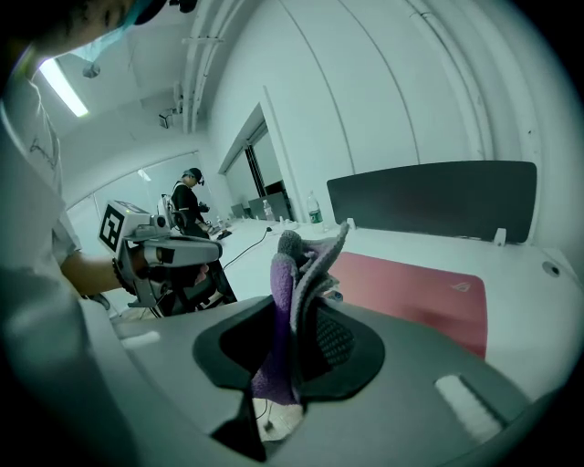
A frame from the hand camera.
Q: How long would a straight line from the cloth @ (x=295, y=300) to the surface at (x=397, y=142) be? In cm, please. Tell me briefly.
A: Roughly 68.9 cm in a straight line.
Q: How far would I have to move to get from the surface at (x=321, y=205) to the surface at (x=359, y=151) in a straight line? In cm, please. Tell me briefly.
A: Estimated: 41.3 cm.
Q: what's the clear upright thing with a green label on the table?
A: it's a plastic bottle.
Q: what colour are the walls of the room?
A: white
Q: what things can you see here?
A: grippers, cloths, a mat, a table, bottles, a dark panel, people
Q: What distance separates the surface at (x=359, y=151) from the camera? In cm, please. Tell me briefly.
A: Estimated at 57.4 cm.
